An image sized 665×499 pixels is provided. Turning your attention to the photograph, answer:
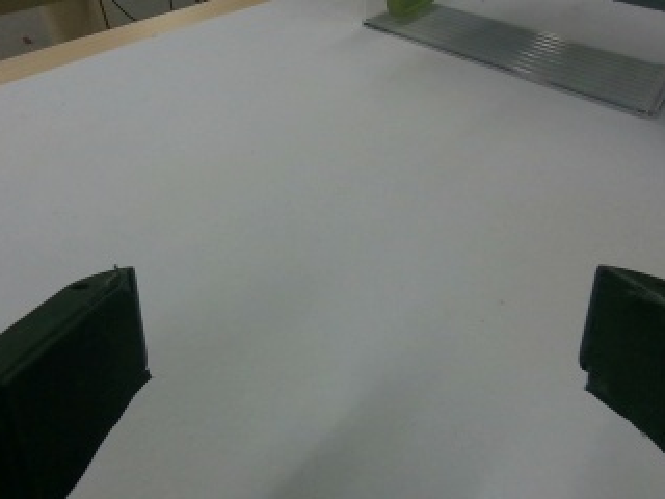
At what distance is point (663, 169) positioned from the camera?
278 millimetres

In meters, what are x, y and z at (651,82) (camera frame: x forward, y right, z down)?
(0.354, 0.250, -0.131)

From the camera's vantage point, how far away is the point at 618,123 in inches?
12.38

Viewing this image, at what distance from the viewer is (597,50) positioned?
0.394 metres

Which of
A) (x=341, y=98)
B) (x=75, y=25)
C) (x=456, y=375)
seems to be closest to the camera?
(x=456, y=375)

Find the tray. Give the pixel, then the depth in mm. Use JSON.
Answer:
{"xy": [551, 57], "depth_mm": 380}

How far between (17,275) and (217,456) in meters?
0.127

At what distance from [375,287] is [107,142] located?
191 millimetres

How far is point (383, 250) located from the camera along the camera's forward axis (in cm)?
21.9

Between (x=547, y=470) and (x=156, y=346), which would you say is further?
(x=156, y=346)

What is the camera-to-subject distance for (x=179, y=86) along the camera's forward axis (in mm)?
324

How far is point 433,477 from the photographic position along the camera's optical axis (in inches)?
5.84

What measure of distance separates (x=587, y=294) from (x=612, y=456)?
0.074 m

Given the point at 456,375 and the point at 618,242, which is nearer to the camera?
the point at 456,375

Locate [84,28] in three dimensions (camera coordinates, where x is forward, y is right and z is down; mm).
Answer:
(1652, -931, -830)

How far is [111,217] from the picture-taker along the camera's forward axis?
227 mm

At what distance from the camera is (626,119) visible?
31.8cm

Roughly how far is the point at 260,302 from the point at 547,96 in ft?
0.906
